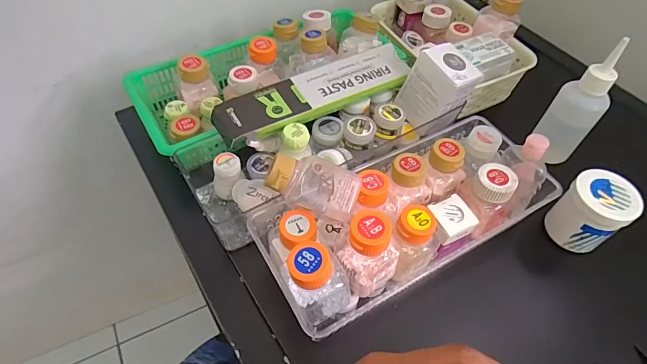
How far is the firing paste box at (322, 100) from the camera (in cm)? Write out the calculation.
Opposite edges: (217, 129), (404, 60)
Physical span ~ 19.8 cm
Span in pixels = sqrt((404 - 217)**2 + (129 - 60)**2) = 199 px
Focal length ~ 400 px
Distance from the camera = focal length * physical span / span in pixels = 400 * 19.8 / 199 = 39.8 cm
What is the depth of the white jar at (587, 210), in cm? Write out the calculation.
Opposite edges: (625, 178), (558, 246)
Physical span ~ 9.0 cm
Span in pixels = sqrt((625 - 558)**2 + (246 - 178)**2) = 95 px
Distance from the camera = focal length * physical span / span in pixels = 400 * 9.0 / 95 = 37.9 cm
